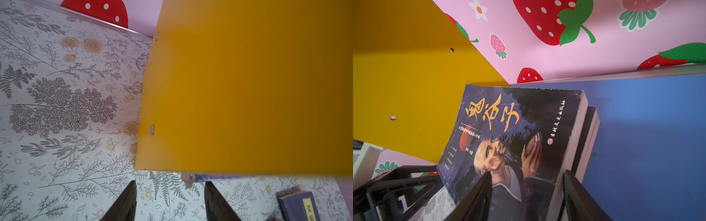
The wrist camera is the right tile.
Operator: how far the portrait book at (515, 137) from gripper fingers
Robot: 1.4 inches
